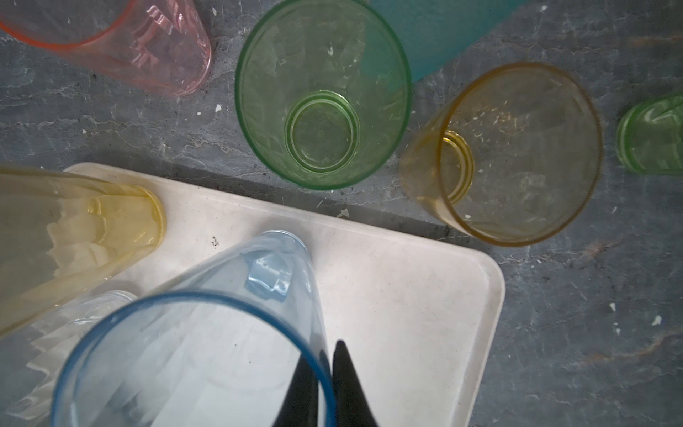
Question: Give the straight-line distance between the tall amber tumbler near <79, 226> and the tool tip. (in cm)
Answer: approx 13.9cm

